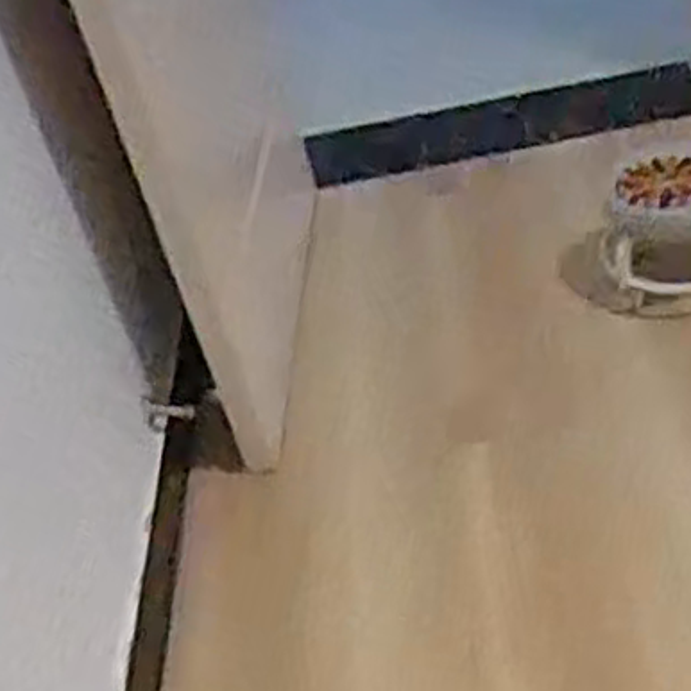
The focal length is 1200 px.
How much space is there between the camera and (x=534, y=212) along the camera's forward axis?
1949 mm

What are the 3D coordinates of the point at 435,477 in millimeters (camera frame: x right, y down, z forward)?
(125, 182, 1650)

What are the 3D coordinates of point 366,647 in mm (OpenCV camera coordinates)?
(25, 357, 1412)

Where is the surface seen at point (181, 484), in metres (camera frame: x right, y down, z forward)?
(-0.232, 0.201, 1.769)

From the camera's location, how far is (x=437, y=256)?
203.2cm

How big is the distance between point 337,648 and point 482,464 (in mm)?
342

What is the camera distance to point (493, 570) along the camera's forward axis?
1551 mm

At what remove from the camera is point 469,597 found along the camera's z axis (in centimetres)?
150.0

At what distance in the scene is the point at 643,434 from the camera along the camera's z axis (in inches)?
68.84

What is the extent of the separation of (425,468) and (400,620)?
0.274 meters

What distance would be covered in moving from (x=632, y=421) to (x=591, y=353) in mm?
119

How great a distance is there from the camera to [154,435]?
1760 millimetres

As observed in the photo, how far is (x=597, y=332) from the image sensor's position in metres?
1.792

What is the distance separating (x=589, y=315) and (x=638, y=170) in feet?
0.770

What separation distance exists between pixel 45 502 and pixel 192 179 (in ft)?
1.675

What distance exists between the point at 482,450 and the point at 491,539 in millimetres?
144

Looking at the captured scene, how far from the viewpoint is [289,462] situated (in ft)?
5.979

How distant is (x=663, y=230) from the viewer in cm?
177.7
